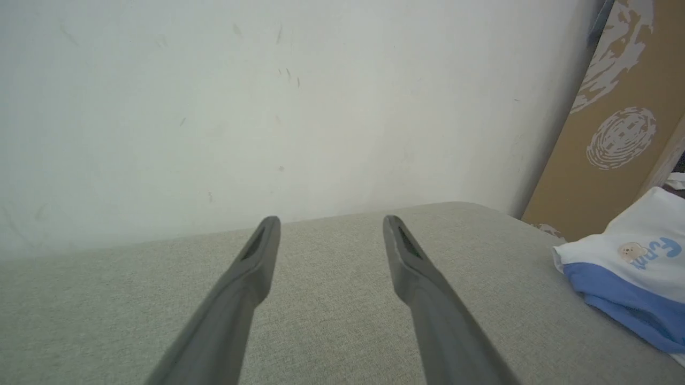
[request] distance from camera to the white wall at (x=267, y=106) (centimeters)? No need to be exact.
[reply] 43cm
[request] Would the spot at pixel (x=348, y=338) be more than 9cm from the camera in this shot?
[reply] Yes
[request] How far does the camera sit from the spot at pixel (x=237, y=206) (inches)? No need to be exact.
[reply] 19in
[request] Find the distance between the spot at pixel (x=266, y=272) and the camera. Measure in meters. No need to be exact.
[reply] 0.08m
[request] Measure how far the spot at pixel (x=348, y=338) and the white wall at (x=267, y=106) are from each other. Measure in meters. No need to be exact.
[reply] 0.36m
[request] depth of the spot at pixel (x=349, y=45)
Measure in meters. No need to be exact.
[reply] 0.45m
